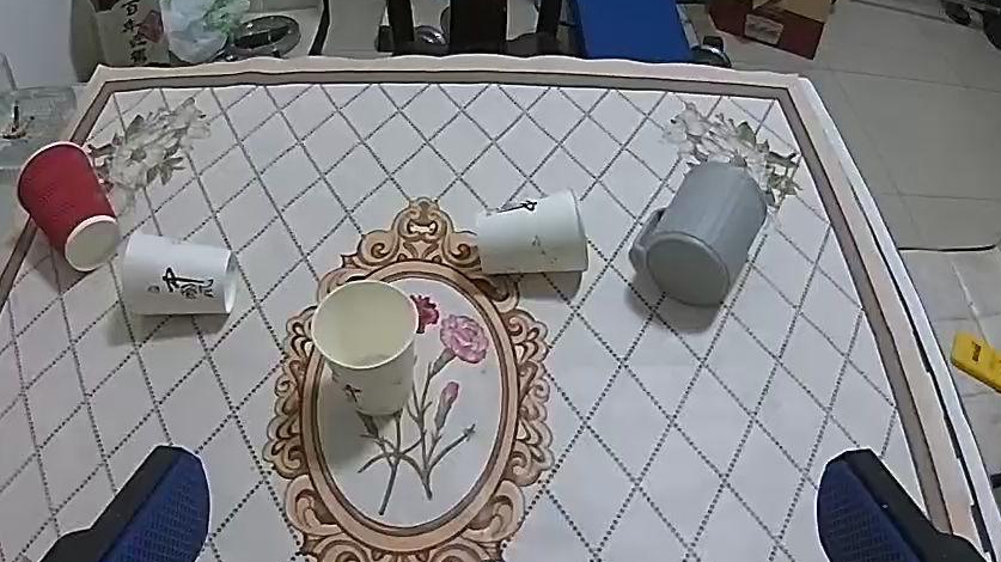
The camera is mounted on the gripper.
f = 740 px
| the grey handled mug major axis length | 12.9 cm. |
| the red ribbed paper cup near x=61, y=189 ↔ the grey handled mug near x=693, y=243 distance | 56.8 cm. |
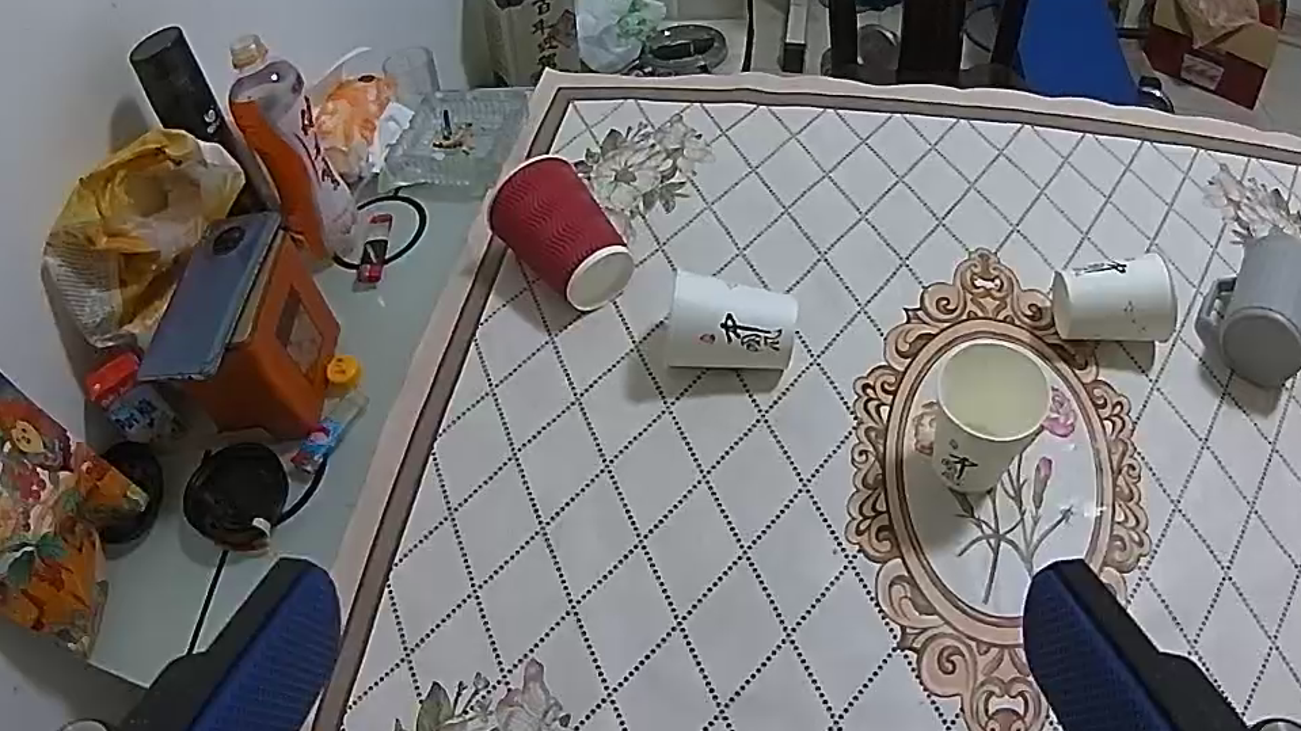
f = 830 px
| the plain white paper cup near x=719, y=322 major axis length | 8.8 cm. |
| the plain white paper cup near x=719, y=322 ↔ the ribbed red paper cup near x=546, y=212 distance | 17.1 cm. |
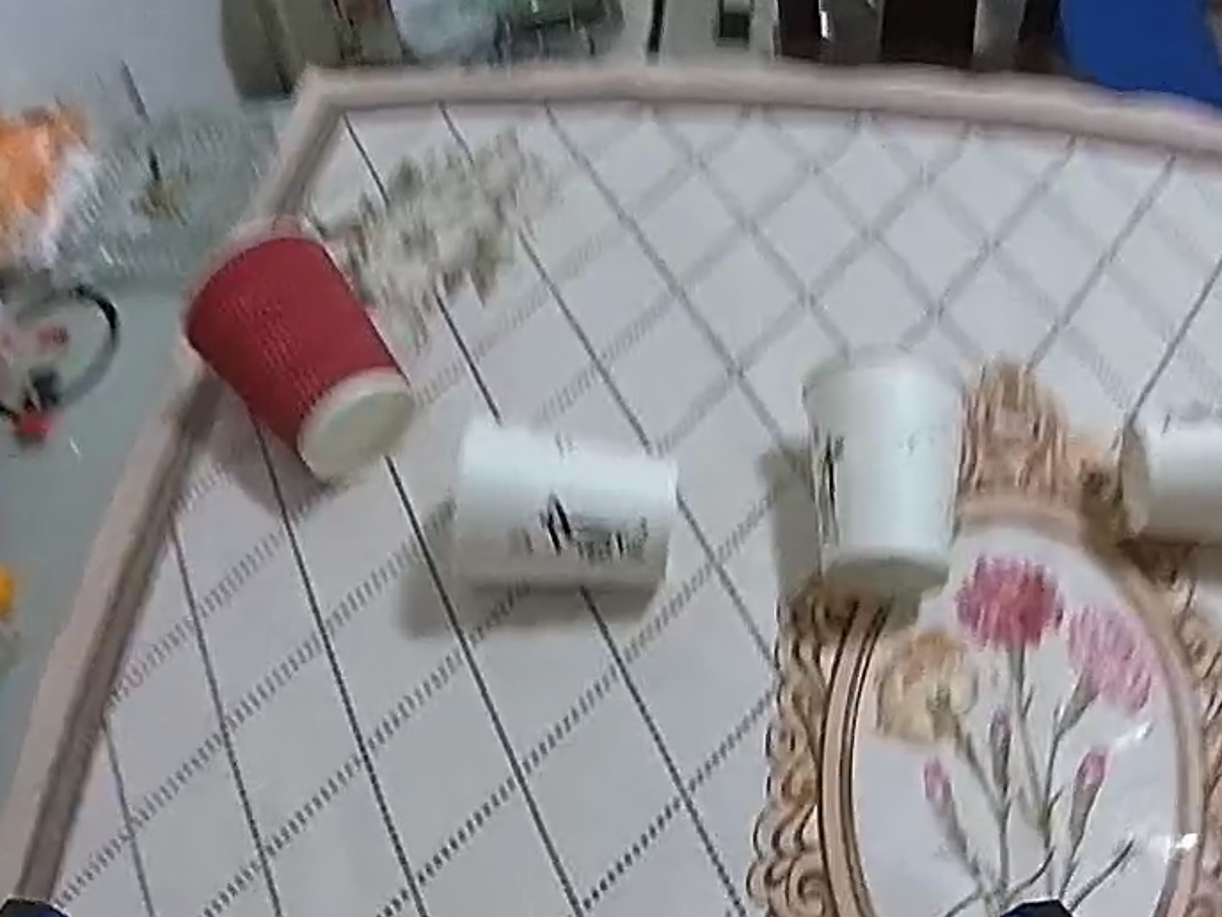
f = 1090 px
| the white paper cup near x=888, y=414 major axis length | 10.2 cm. |
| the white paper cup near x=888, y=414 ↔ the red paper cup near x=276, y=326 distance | 28.0 cm. |
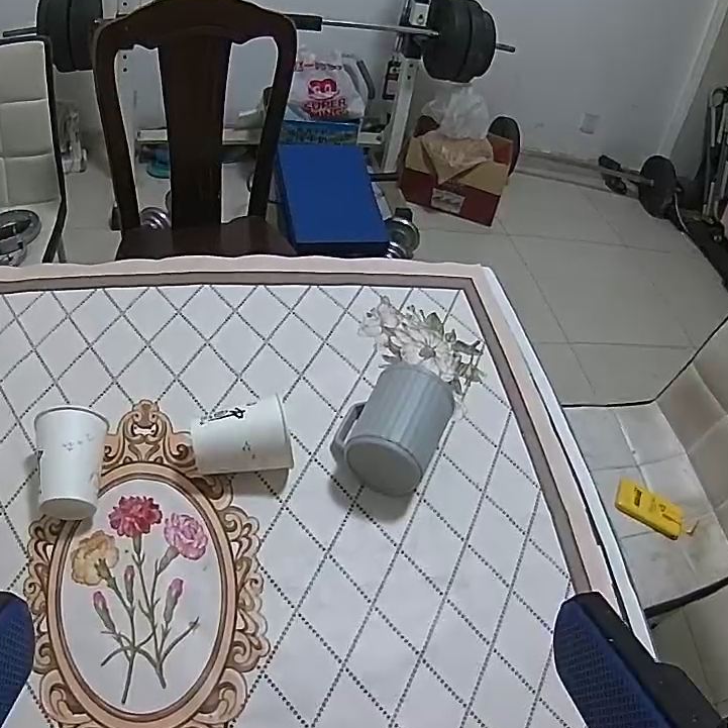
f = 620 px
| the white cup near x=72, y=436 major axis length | 10.5 cm. |
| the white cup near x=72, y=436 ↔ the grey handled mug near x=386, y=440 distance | 28.2 cm. |
